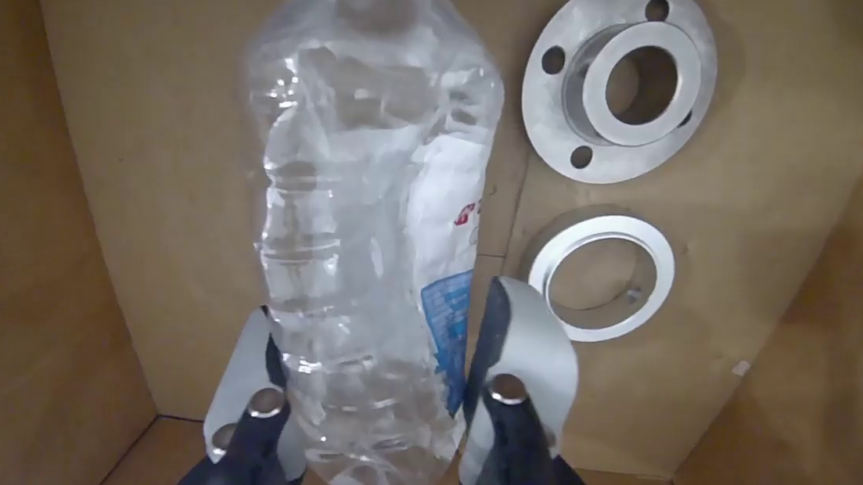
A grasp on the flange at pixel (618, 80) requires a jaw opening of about 6 cm.
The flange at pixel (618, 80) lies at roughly 11 cm from the camera.
